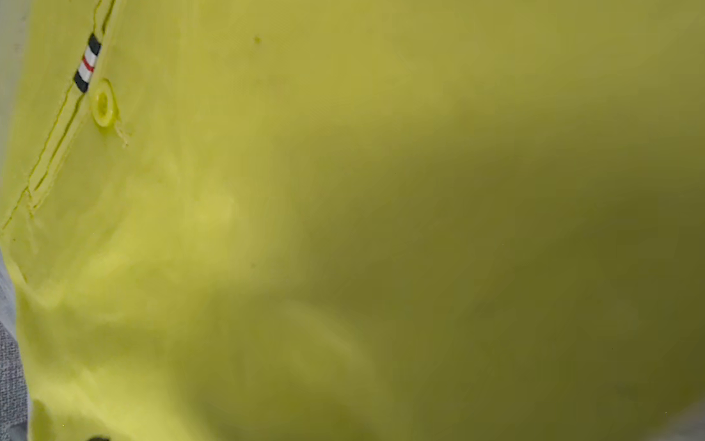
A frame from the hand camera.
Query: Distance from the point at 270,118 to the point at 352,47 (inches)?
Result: Straight line: 1.0 in.
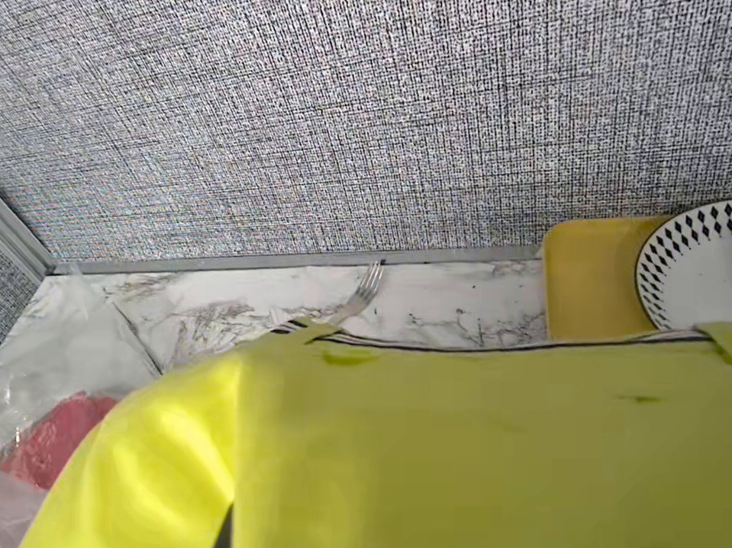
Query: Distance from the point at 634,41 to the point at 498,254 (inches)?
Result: Straight line: 9.9 in.
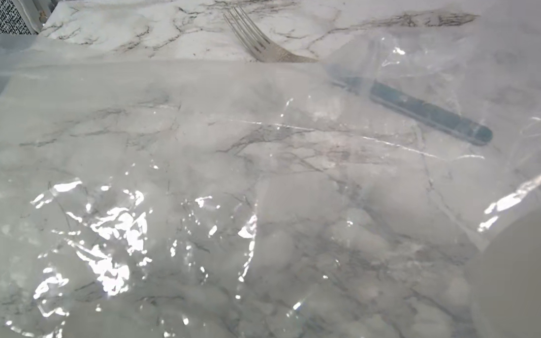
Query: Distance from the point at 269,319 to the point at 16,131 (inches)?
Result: Straight line: 9.1 in.
